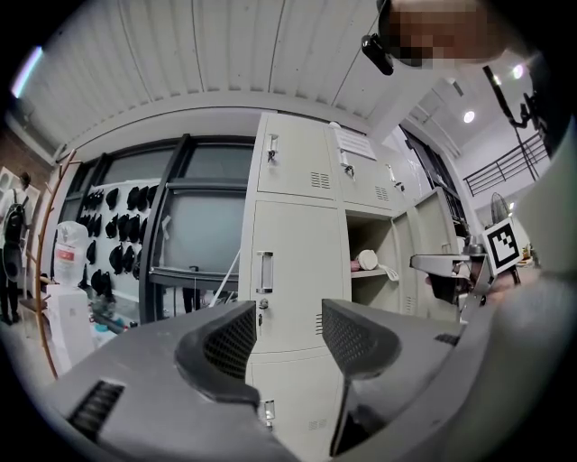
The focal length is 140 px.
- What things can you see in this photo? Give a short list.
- Lockers, gripper jaws, dark-framed windows, hanging black items, a wooden stand, a black-and-white marker, ceiling lights
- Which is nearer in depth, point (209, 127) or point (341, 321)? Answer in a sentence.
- Pretty sure it's point (341, 321).
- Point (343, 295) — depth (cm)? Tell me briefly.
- 36.0 cm from the camera.
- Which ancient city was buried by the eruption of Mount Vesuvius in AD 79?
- Pompeii
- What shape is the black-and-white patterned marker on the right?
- The marker is square.
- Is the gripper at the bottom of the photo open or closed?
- The gripper is open, with a gap between its two jaws.
